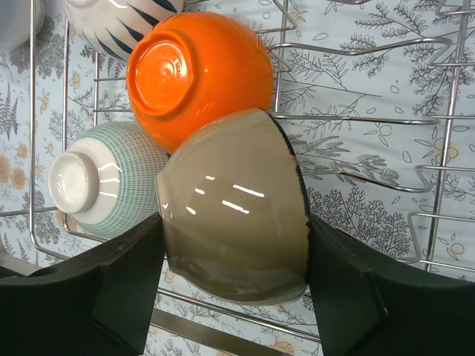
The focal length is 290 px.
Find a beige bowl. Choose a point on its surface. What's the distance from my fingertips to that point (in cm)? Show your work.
Where the fingertips would meet: pixel (235, 218), depth ≈ 14.9 cm
Beige bowl: pixel (233, 202), depth ≈ 11.7 cm
Ahead = object depth - fingertip depth = 11.7 - 14.9 = -3.2 cm
Right of the fingertips ≈ 0.0 cm
Down from the fingertips ≈ -1.1 cm
Straight-line distance = √(ahead² + right² + down²) = √((-3.2)² + 0.0² + (-1.1)²) = 3.4 cm
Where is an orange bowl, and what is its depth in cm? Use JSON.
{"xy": [200, 70], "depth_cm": 17.7}
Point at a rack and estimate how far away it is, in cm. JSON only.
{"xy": [436, 216], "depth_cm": 17.6}
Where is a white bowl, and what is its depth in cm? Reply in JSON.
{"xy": [111, 25], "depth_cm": 21.8}
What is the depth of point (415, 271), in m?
0.08
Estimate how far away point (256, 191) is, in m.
0.12
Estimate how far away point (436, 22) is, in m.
0.19
